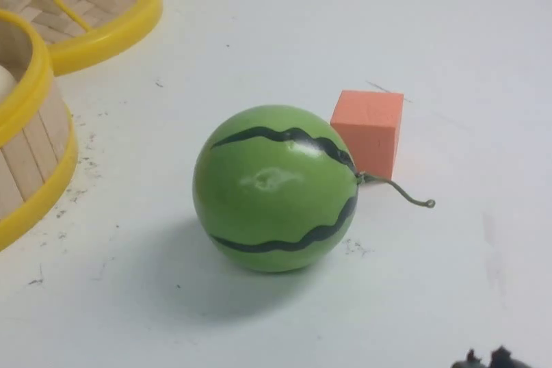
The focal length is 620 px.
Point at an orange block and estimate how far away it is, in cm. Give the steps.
Location: (366, 117)
Edge pixels: (359, 171), (369, 91)
Apparent size = √((369 - 359)² + (171 - 91)²) = 81 px
Physical size ≈ 4.2 cm
Distance = focal length · physical size / apparent size = 620 · 4.2 / 81 = 32.1 cm
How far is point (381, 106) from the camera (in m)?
0.323
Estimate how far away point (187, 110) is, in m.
0.410
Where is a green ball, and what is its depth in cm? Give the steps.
Location: (275, 182)
Edge pixels: (228, 120), (323, 256)
Apparent size = √((323 - 228)² + (256 - 120)²) = 166 px
Physical size ≈ 7.2 cm
Distance = focal length · physical size / apparent size = 620 · 7.2 / 166 = 26.9 cm
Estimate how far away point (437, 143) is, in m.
0.354
